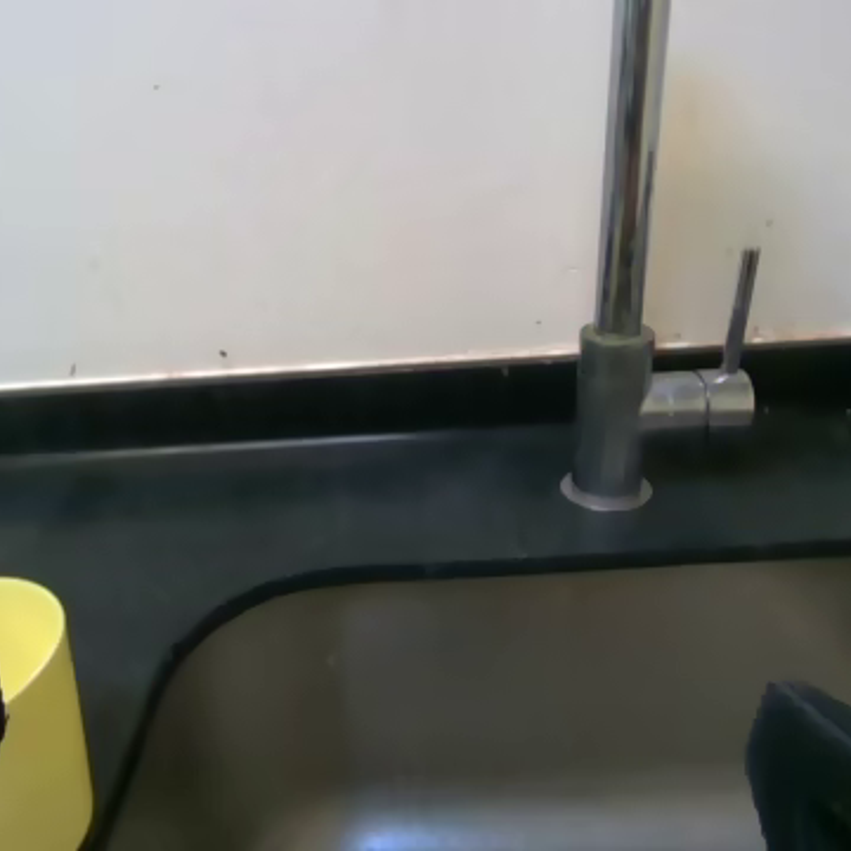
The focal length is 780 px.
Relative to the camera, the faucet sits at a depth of 39.2 cm.
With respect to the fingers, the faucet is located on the right.
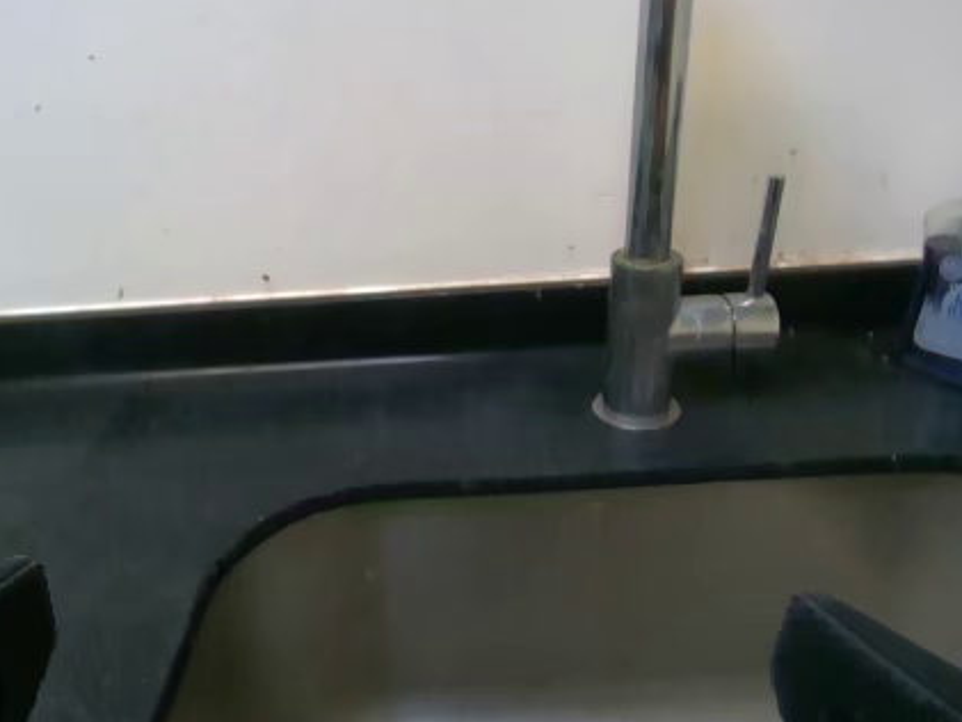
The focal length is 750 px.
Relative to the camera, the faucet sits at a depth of 39.2 cm.
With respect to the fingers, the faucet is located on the right.
